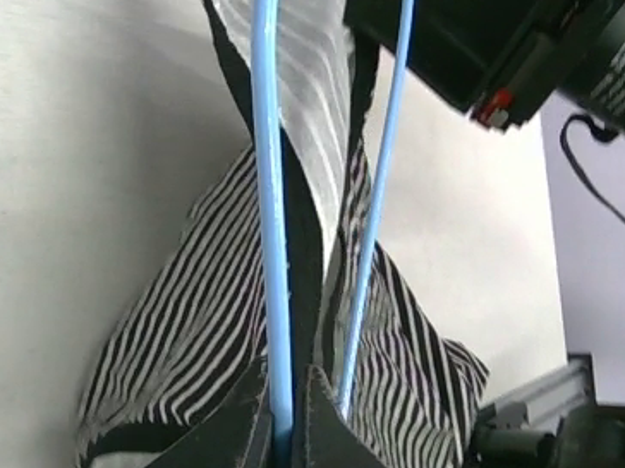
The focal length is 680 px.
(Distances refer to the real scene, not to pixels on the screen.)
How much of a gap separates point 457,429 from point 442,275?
0.172 metres

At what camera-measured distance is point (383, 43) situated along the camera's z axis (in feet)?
1.071

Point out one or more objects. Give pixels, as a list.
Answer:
- pale-blue hanger [273, 139]

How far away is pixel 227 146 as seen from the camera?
41.0cm

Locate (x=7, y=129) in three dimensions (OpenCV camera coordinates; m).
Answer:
(-0.137, -0.047, 0.307)

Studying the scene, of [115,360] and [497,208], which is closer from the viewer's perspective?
[115,360]

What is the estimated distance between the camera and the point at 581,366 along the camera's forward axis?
820 millimetres

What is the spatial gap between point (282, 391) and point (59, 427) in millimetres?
227

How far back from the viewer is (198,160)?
39.1 cm

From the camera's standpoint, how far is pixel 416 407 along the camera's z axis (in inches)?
16.37

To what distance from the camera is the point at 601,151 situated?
0.819 m

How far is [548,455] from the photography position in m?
0.539

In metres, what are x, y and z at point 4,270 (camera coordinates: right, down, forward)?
(-0.136, 0.016, 0.296)

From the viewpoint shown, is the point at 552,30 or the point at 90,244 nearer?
the point at 552,30

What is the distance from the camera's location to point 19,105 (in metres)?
0.313

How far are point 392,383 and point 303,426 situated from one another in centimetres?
31.7

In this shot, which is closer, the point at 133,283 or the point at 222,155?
the point at 133,283

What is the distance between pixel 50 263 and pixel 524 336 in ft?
1.741
